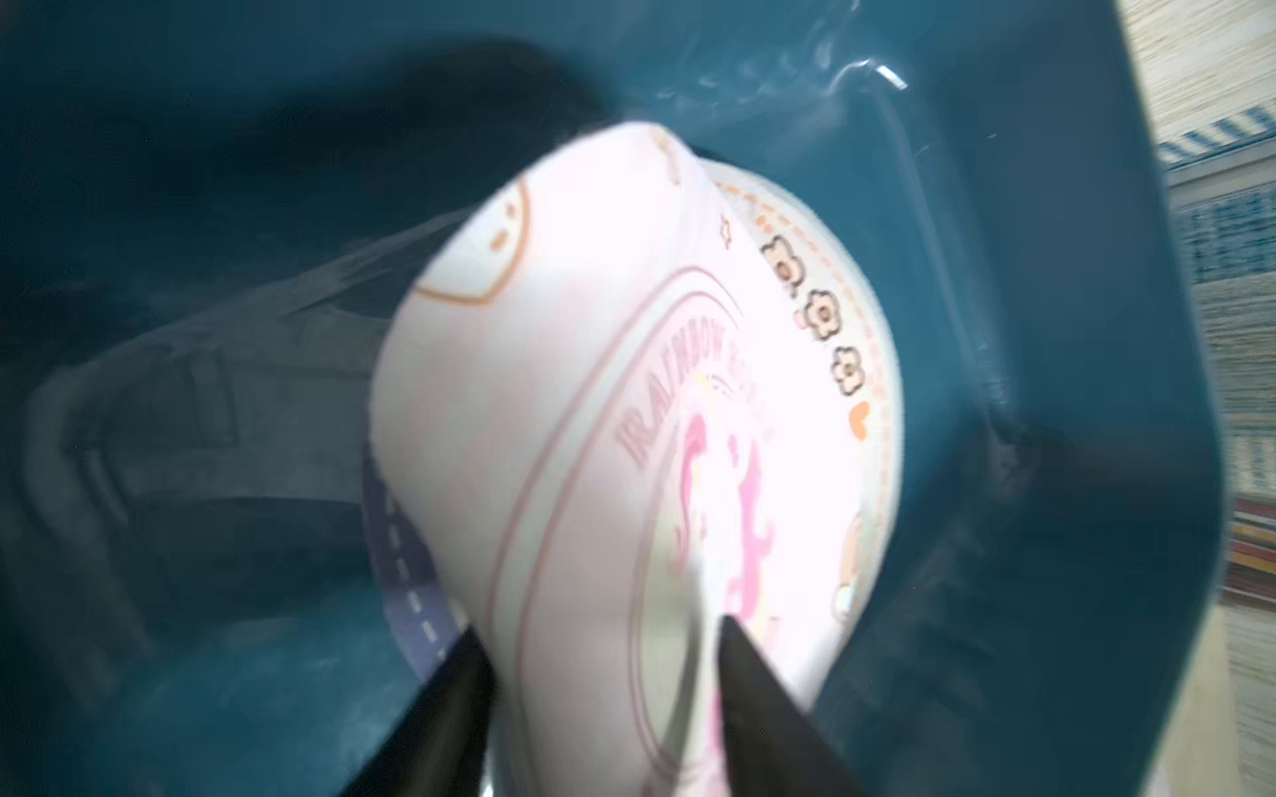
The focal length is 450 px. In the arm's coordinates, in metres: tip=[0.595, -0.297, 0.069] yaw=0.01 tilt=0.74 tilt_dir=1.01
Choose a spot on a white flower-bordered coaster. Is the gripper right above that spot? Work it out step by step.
White flower-bordered coaster: at (830, 311)
Where the gripper would land: (624, 641)
Error right in the image ≈ 0.092 m
Error up in the image ≈ 0.084 m
Image right, in the arm's axes = (cos(yaw), sin(yaw)) = (cos(0.01), sin(0.01)) = (1.000, 0.010)
Image up, in the arm's axes = (-sin(yaw), cos(yaw)) = (-0.010, 1.000)
Move = error right * image right + error up * image up = 0.092 * (1.000, 0.010) + 0.084 * (-0.010, 1.000) = (0.091, 0.085) m
New position = tip + move = (0.595, -0.297) + (0.091, 0.085) = (0.686, -0.212) m
Length of the move = sqrt(0.091^2 + 0.085^2) = 0.125 m
Lined up (within 0.02 m)? 0.125 >= 0.02, so no
